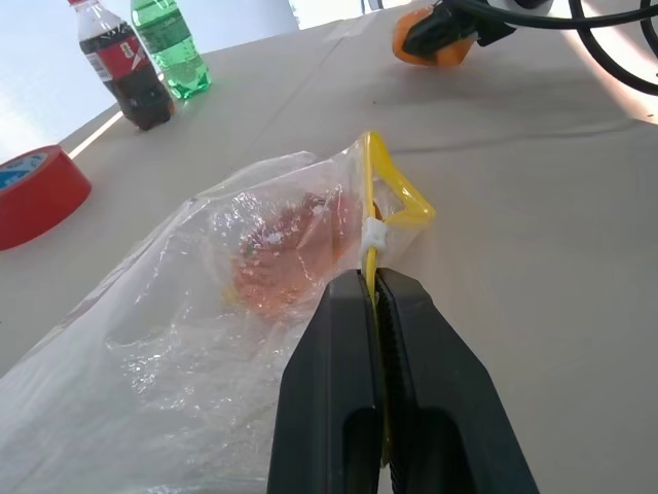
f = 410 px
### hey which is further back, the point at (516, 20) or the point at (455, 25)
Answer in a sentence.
Ranking the point at (516, 20) and the point at (455, 25) by depth, the farther comes out as the point at (455, 25).

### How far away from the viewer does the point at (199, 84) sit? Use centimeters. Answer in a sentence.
The z-distance from the camera to the point at (199, 84) is 55.5 centimetres.

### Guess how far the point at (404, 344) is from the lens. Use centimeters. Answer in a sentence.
Measured from the camera, the point at (404, 344) is 6.7 centimetres away.

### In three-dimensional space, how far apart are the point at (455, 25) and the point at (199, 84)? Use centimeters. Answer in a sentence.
The estimated distance from the point at (199, 84) to the point at (455, 25) is 37.5 centimetres.

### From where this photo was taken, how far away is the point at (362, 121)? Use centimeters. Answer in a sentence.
The distance from the camera to the point at (362, 121) is 32.5 centimetres.

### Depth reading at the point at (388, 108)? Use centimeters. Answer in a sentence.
The image puts the point at (388, 108) at a depth of 32.9 centimetres.

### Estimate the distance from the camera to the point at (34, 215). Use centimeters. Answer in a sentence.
Looking through the camera, the point at (34, 215) is about 37.3 centimetres away.

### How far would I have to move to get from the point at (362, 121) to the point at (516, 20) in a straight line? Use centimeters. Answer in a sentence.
A straight line from the point at (362, 121) to the point at (516, 20) would be 12.4 centimetres long.

